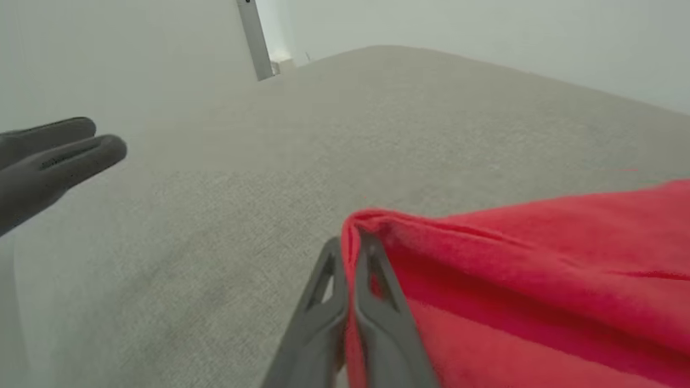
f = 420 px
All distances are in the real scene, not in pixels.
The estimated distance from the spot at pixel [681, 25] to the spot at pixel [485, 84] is 25.3 cm.
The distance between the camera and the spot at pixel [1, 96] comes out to 82.5 cm.
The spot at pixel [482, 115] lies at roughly 32.2 cm from the camera.
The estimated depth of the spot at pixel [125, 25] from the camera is 90.3 cm.
